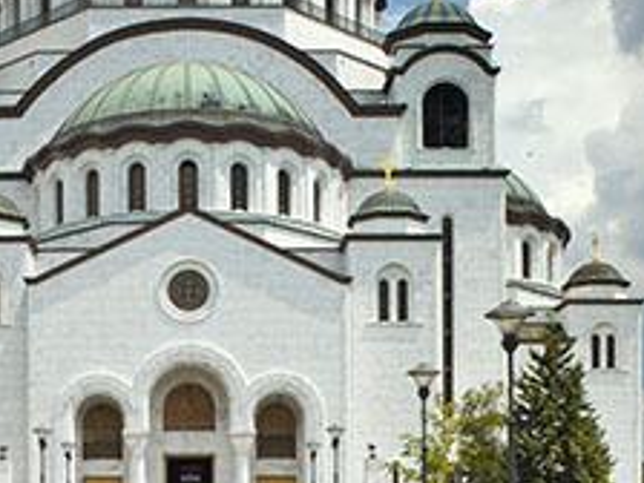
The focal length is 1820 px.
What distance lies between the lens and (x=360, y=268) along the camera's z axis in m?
57.9

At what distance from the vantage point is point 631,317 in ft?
208

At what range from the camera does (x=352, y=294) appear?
189ft

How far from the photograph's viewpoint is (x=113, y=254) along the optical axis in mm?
55944

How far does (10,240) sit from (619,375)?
2125 cm

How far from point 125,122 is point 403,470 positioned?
46.9ft

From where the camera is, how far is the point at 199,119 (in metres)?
57.9

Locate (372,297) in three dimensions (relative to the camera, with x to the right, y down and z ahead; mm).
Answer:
(1576, 1773, 57738)

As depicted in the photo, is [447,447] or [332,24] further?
[332,24]

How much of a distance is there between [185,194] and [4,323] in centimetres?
717

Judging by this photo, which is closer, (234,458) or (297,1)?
(234,458)

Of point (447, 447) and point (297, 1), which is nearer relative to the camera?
point (447, 447)

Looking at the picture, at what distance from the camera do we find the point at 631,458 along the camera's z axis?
6176cm

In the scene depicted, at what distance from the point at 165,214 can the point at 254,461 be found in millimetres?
8326

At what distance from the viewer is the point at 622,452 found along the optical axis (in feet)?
202

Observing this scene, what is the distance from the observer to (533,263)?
7154 cm

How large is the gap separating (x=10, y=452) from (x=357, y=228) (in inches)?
518

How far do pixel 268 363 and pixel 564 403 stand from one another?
29.9ft

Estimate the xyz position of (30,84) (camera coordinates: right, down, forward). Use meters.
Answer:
(-10.59, -5.70, 65.48)

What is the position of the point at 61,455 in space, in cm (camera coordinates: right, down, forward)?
(-794, 655, 5500)

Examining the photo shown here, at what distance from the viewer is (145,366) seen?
2183 inches
